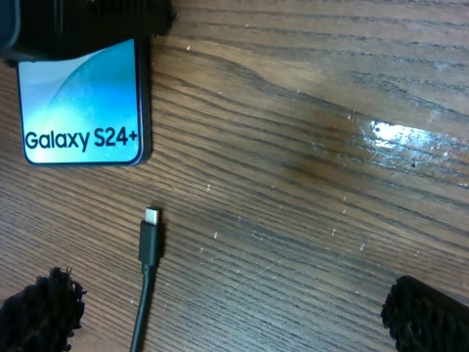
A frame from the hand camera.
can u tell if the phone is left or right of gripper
With respect to the fingers, the phone is located on the left.

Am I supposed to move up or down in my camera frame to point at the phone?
In the wrist camera frame, the gripper points at the phone by going up.

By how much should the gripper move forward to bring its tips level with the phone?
The gripper's remaining advance to be level with the phone is 0.084 m.

